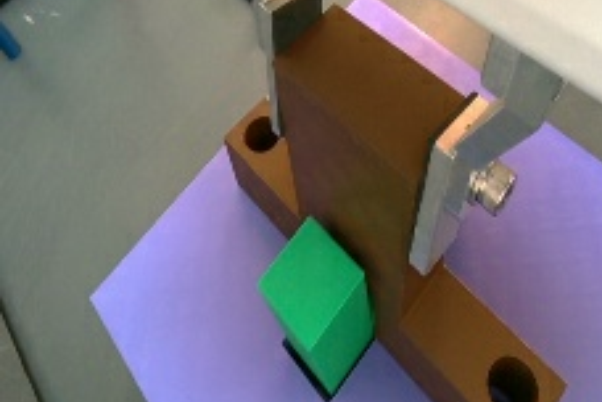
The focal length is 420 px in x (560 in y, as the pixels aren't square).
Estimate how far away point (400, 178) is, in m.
0.121
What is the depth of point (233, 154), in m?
0.235
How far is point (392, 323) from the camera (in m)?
0.186
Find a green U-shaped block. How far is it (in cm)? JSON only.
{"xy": [312, 286], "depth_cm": 15.6}
